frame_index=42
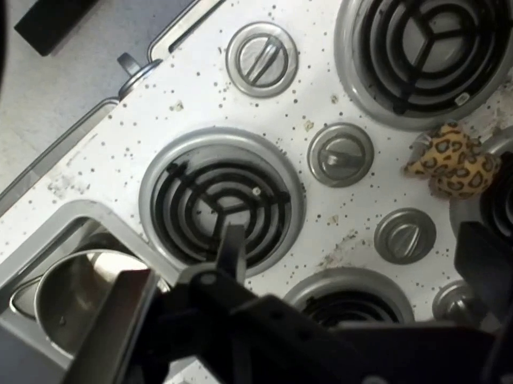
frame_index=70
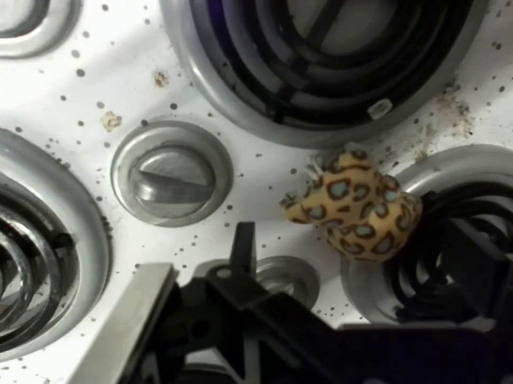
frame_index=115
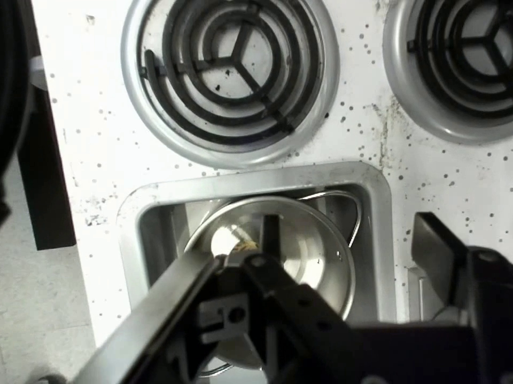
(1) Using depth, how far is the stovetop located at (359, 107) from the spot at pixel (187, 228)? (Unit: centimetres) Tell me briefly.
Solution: The distance is about 14.1 cm.
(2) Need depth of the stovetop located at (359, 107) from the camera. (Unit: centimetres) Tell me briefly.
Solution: It's about 25.3 cm away.
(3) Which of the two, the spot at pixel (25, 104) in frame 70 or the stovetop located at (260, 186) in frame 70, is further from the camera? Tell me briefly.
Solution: My answer is the stovetop located at (260, 186) in frame 70.
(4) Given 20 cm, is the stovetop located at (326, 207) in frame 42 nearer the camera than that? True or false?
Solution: False
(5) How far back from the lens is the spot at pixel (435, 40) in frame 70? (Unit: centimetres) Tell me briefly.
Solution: Roughly 15.8 cm from the viewpoint.
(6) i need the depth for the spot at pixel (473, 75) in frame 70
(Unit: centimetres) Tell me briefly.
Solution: About 17.5 cm from the camera.
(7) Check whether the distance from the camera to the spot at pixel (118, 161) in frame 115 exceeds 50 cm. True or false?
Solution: False
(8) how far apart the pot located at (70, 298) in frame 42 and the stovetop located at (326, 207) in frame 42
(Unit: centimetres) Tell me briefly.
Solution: About 28.1 cm, straight-line.
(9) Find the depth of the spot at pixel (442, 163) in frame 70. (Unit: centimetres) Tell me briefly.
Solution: The spot at pixel (442, 163) in frame 70 sits about 19.2 cm away.
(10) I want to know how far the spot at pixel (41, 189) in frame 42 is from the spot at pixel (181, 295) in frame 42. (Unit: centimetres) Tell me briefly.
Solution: About 26.3 cm.
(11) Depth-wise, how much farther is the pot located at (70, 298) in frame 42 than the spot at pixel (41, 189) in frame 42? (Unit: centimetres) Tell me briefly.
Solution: Close to 9.0 cm.
